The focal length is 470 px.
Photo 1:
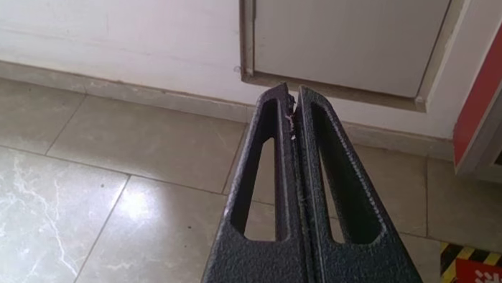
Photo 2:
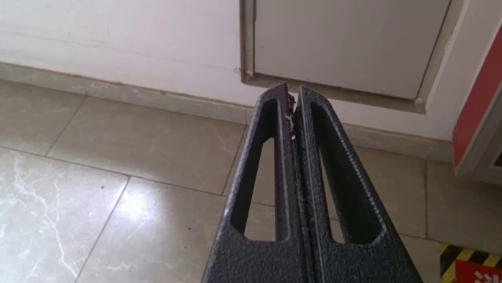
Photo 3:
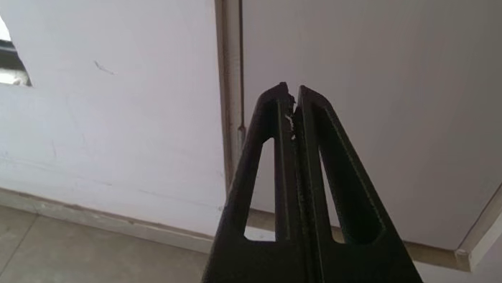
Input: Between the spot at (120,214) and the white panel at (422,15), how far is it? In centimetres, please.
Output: Close to 92 cm.
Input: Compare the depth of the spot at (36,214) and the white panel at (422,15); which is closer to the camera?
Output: Pretty sure it's the white panel at (422,15).
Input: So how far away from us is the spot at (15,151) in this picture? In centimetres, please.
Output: Its depth is about 115 cm.
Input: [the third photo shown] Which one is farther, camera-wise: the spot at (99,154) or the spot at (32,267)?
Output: the spot at (32,267)
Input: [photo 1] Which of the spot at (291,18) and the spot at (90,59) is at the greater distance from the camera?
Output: The spot at (90,59) is further away.
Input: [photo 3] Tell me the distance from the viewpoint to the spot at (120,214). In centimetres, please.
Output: Roughly 125 cm.
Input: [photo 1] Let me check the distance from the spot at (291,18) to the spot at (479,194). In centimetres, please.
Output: They're about 76 cm apart.
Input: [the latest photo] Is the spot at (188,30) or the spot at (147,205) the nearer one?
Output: Looks like the spot at (188,30).
